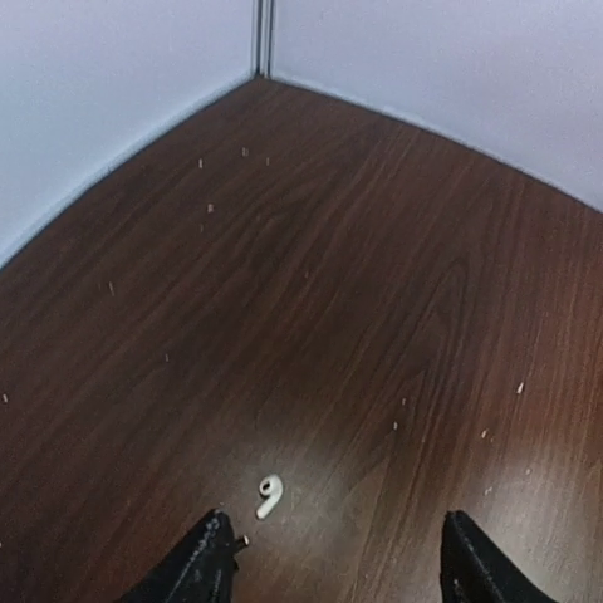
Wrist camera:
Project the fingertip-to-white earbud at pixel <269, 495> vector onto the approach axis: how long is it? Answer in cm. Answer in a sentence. In the pointing direction, the distance still to close between the jaws and the white earbud at pixel <269, 495> is 13.5 centimetres.
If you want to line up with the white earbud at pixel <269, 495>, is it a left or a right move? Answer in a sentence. Measured against the claw, the white earbud at pixel <269, 495> lies left.
